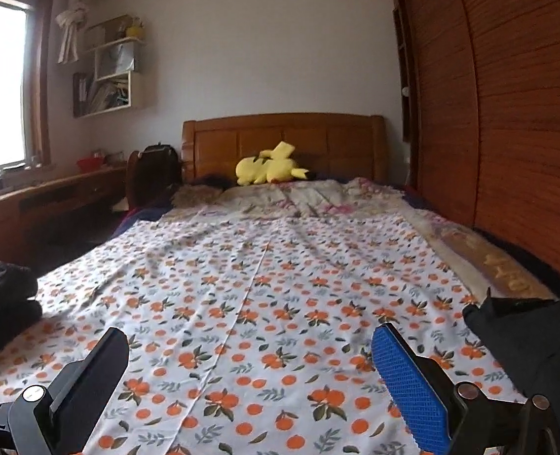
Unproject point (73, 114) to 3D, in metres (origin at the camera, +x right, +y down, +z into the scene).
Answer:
(-1.628, -0.943, 1.907)

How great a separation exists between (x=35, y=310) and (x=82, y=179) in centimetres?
137.8

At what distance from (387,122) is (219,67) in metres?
1.33

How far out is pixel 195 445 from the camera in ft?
0.90

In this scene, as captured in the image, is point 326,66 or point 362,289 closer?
point 362,289

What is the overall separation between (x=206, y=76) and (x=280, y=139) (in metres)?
0.78

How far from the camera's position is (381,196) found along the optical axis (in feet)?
5.45

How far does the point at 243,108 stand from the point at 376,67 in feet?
3.52

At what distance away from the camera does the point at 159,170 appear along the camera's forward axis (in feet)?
5.63

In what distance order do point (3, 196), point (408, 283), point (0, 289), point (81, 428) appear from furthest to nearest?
1. point (3, 196)
2. point (408, 283)
3. point (0, 289)
4. point (81, 428)

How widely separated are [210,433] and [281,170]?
1.72 metres

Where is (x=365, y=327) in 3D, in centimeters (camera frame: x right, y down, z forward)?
(16.4, 18.4, 53.2)

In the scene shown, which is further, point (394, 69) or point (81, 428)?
point (394, 69)

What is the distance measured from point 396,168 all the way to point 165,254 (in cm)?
186.2

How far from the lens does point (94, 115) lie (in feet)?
6.93

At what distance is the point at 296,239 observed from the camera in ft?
3.41

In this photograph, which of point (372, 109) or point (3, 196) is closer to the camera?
point (3, 196)

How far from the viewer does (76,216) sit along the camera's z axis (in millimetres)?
1504

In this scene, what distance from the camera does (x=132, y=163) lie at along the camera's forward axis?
4.567 feet

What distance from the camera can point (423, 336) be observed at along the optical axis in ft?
1.61

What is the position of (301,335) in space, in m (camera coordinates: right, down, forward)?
(0.040, 0.193, 0.519)

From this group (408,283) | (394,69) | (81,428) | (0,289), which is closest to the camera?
(81,428)

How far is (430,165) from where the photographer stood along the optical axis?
155.1 cm
